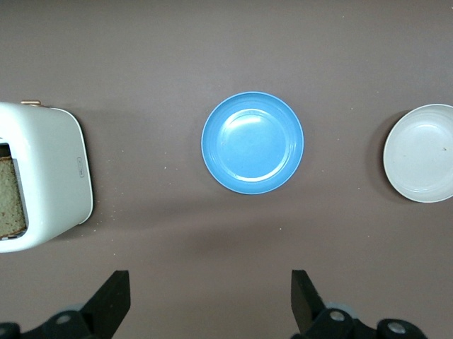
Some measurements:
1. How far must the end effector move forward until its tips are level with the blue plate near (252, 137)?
Around 15.3 in to go.
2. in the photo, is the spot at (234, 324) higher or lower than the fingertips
The spot at (234, 324) is lower in the photo.
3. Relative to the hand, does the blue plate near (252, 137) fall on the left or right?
Hmm, right.
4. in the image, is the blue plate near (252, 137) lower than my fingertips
No.
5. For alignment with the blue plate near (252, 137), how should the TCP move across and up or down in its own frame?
Move the gripper 2.2 in to the right and 3.9 in up.
